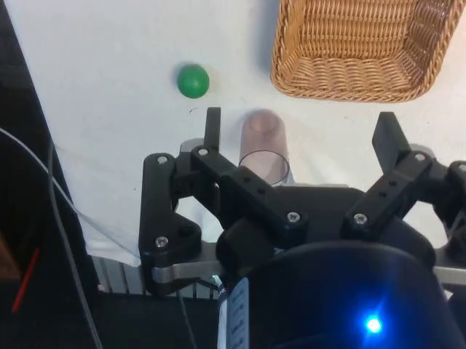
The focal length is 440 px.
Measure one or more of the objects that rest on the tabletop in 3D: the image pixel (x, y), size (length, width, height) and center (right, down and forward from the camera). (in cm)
1. green ball: [193, 80], [3.8, 3.1, 4.0], [-5.1, -12.8, 59.3] cm

